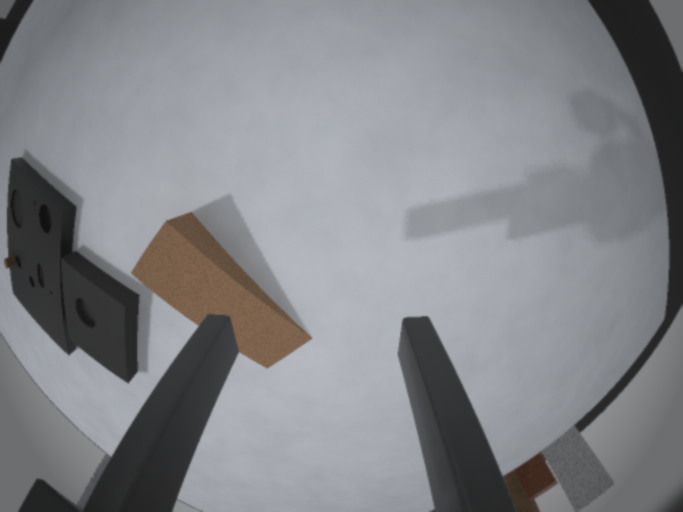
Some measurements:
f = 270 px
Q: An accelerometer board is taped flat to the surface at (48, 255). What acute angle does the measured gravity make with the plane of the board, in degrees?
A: ~90 deg
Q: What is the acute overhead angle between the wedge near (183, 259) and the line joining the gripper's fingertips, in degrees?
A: ~51 deg
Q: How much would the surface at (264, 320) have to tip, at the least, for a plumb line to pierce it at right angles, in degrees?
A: ~14 deg
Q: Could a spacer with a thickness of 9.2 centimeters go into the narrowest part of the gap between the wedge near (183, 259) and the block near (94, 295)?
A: No
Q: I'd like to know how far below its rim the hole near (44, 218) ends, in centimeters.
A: ~0.9 centimeters
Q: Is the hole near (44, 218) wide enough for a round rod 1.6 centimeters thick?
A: Yes
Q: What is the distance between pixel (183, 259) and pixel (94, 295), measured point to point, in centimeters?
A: ~12.4 centimeters
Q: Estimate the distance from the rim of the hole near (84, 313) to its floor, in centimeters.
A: ~0.9 centimeters
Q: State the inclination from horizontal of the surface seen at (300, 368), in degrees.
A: ~0 deg
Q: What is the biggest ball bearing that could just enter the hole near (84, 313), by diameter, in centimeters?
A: ~3.3 centimeters
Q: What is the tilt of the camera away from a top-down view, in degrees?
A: ~18 deg
